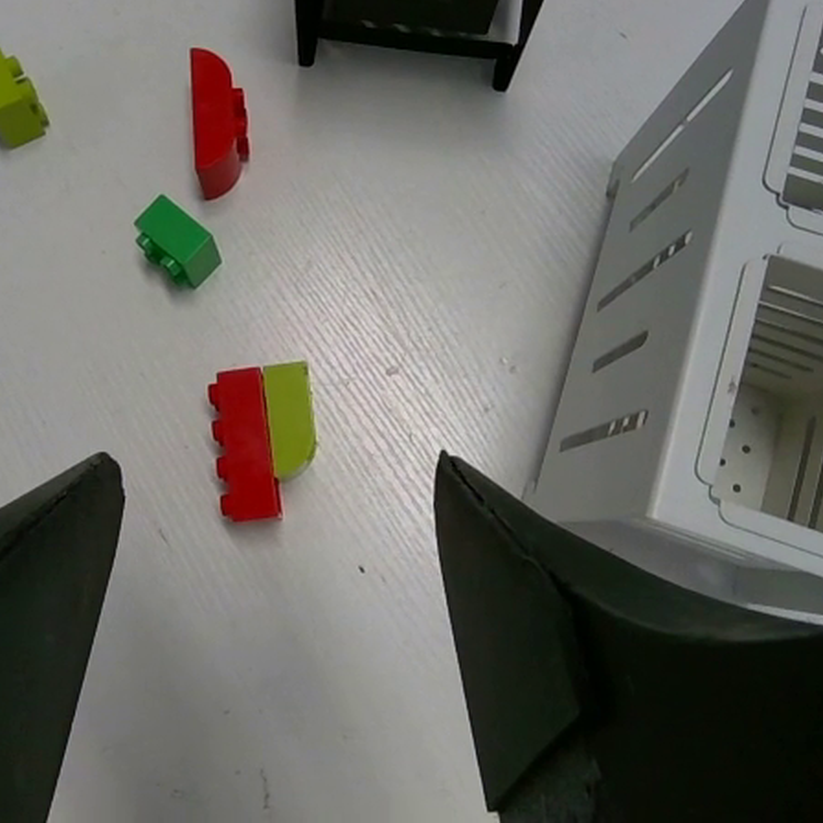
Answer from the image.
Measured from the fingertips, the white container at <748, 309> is 5.9 in away.
